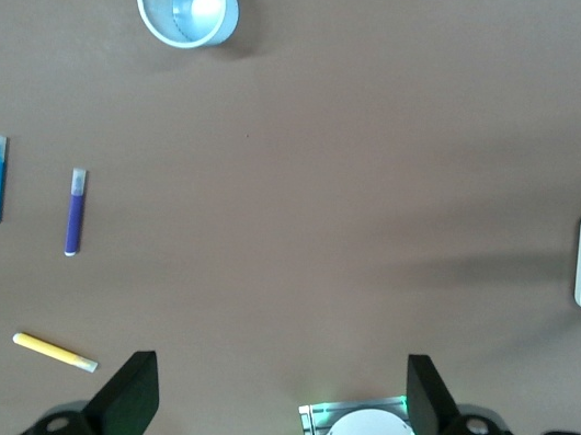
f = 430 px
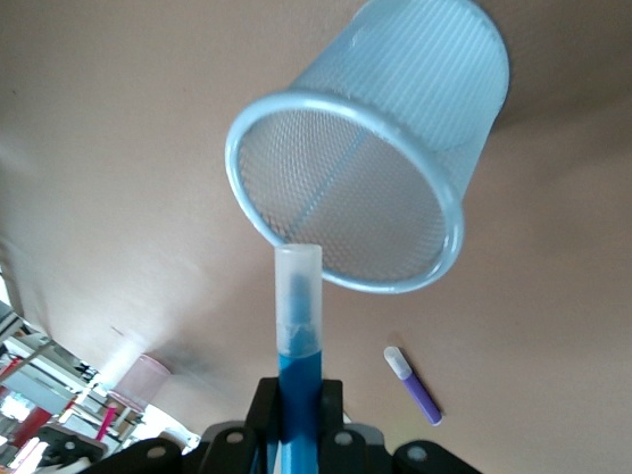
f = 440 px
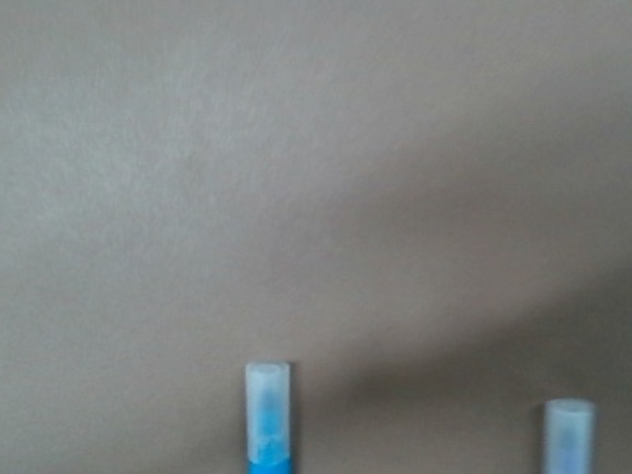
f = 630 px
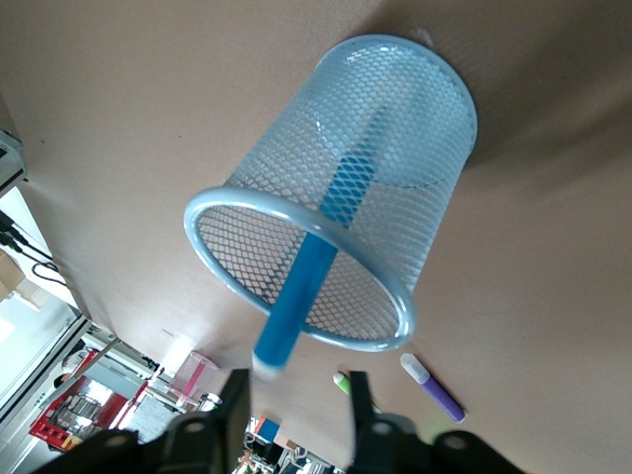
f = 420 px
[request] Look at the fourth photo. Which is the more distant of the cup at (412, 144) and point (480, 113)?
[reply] point (480, 113)
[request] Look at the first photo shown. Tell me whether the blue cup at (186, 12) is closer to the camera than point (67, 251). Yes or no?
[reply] yes
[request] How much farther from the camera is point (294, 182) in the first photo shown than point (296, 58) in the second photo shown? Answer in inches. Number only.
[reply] 13.9
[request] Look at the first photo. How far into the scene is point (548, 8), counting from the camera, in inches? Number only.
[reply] 19.3
